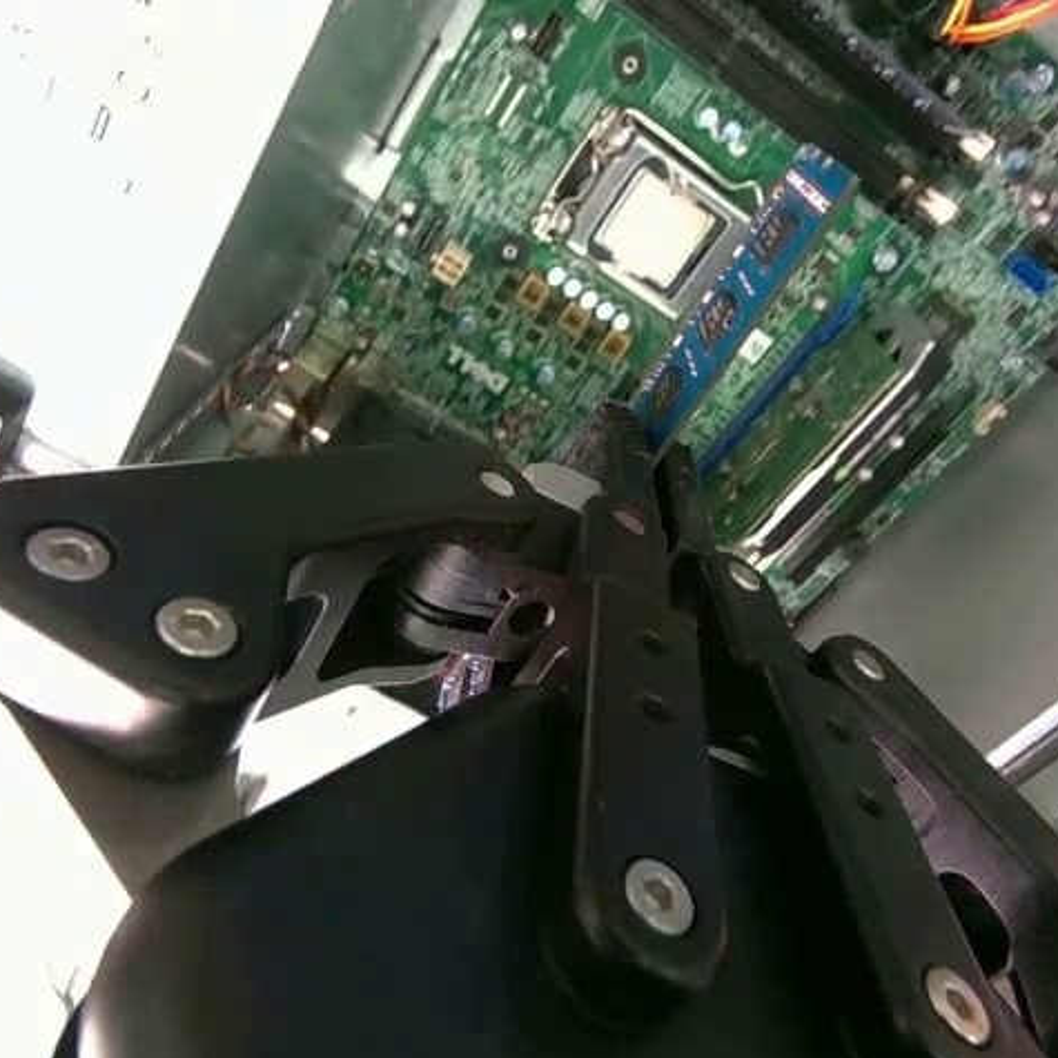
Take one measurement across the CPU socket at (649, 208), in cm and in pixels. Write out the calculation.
Actual size ≈ 5.1 cm
Endpoints: (607, 276), (687, 149)
Size in pixels = √((687 − 607)² + (276 − 149)²) = 150 px
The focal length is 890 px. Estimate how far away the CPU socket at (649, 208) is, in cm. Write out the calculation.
Distance = focal length × actual size ÷ size in pixels = 890 × 5.1 ÷ 150 = 30.3 cm
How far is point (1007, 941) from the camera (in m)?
0.095
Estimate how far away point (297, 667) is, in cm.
9.7
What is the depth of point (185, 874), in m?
0.059
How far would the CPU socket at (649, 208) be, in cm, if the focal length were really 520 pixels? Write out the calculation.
Distance = focal length × actual size ÷ size in pixels = 520 × 5.1 ÷ 150 = 17.7 cm
